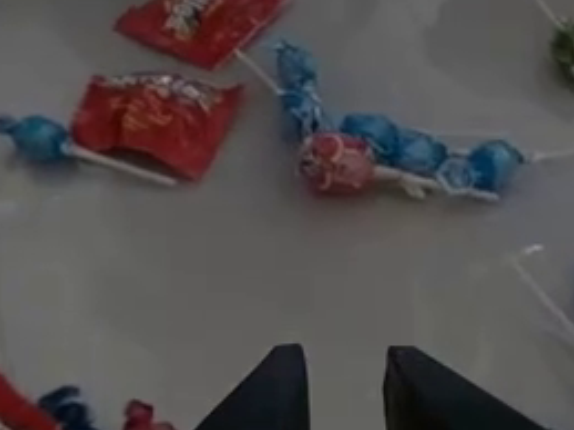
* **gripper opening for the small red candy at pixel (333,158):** 31 mm.
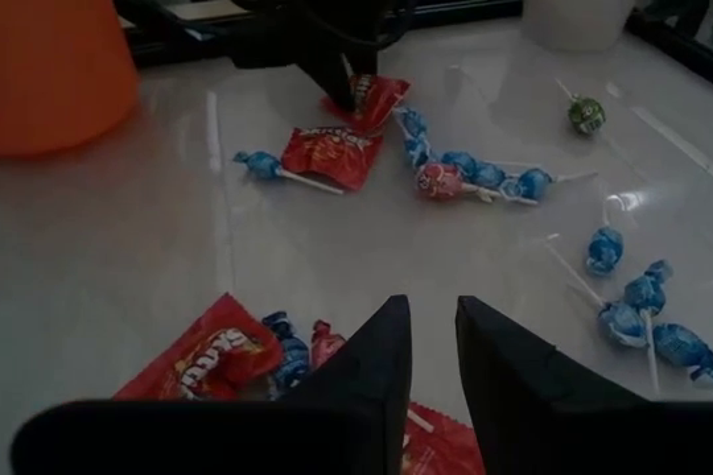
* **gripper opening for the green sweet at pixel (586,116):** 30 mm.
